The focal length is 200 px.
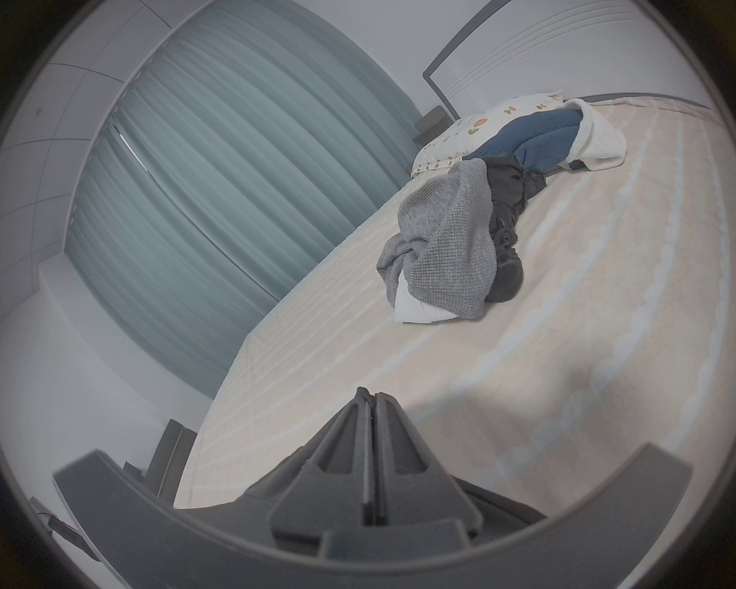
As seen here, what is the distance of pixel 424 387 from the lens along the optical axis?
0.183 metres

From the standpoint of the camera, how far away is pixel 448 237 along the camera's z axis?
17.0 cm

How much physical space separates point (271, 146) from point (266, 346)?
1260 mm

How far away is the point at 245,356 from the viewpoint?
91.7 centimetres

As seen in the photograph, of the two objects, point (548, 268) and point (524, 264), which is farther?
point (524, 264)

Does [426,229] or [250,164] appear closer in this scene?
[426,229]

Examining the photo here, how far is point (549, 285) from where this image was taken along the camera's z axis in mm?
152

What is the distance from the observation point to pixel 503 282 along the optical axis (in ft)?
0.567

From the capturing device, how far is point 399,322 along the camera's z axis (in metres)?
0.278

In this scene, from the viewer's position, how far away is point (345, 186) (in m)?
1.272

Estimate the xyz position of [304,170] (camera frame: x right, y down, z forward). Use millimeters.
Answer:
(-421, -837, 1179)

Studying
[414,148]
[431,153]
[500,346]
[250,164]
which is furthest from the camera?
[414,148]

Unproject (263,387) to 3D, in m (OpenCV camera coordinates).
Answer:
(-0.274, 0.245, 0.461)

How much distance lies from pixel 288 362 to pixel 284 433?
0.208 metres

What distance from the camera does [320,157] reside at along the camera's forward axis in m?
1.162

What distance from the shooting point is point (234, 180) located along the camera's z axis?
3.588 ft

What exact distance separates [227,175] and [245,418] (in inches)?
57.62

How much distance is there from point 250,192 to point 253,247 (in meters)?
0.388

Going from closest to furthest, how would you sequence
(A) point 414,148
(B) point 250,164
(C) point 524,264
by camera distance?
(C) point 524,264, (B) point 250,164, (A) point 414,148

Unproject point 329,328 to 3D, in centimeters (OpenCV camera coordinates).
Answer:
(-8.3, 7.4, 42.8)

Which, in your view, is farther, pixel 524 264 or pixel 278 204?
pixel 278 204

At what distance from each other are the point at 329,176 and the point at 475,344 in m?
1.402

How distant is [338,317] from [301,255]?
110.8 cm
